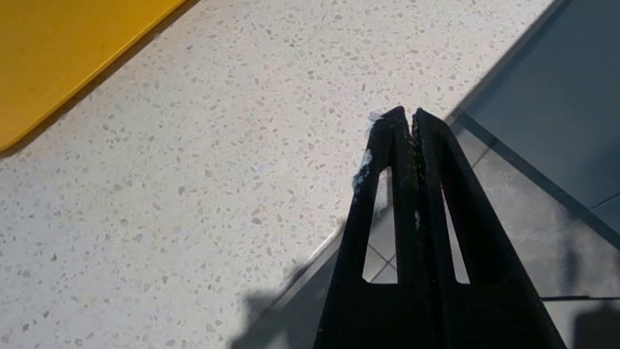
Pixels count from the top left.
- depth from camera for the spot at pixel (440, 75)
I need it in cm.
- About 29.6 cm from the camera.
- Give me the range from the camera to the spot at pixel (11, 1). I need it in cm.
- Its depth is about 33.4 cm.
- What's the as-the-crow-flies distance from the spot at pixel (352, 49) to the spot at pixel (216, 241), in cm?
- The distance is about 13.7 cm.
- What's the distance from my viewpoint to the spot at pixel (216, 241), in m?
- Looks like 0.278 m.
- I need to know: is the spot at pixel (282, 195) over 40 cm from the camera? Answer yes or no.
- No.
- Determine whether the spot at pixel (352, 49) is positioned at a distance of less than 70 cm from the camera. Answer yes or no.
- Yes.
